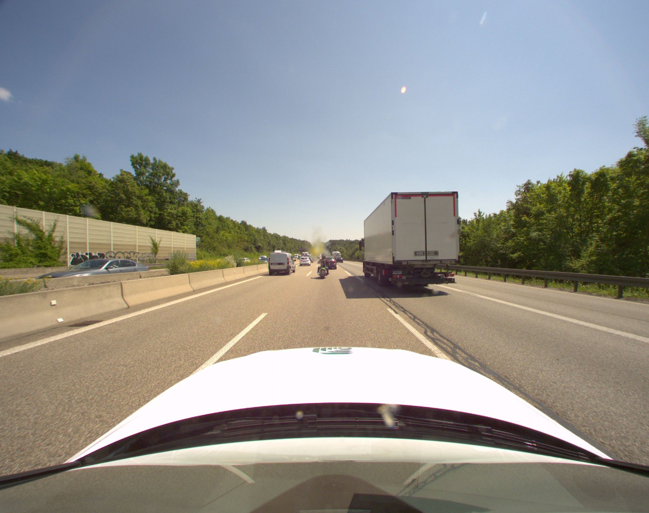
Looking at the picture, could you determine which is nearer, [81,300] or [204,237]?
[81,300]

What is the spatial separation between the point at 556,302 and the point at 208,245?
252 feet

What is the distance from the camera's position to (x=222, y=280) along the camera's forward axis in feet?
46.1

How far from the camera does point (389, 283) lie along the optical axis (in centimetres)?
1164

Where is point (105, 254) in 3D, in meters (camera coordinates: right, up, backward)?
(-26.38, 0.11, -28.61)

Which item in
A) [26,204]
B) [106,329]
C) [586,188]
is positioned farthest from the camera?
[26,204]

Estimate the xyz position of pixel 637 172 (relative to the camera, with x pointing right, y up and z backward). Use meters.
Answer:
(17.72, 4.67, -13.94)

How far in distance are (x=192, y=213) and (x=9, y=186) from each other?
30006 millimetres

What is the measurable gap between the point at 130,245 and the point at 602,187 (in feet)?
157

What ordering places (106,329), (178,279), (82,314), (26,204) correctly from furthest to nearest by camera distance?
(26,204), (178,279), (82,314), (106,329)

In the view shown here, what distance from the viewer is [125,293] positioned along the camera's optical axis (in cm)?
747

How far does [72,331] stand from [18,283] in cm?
190

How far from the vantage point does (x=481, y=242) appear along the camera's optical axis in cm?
2471

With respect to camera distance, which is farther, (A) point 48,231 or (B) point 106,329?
(A) point 48,231

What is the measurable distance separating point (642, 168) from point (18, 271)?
42.4m

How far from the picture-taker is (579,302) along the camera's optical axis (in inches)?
285

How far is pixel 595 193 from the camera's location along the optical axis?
16.8m

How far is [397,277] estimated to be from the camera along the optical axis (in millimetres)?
9209

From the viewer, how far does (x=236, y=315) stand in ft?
20.8

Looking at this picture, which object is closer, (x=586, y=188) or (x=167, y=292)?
(x=167, y=292)

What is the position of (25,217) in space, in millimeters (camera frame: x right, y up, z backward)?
(-26168, 3174, -20962)

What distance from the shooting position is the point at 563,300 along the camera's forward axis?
759 cm

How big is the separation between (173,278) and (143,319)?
4.05 m
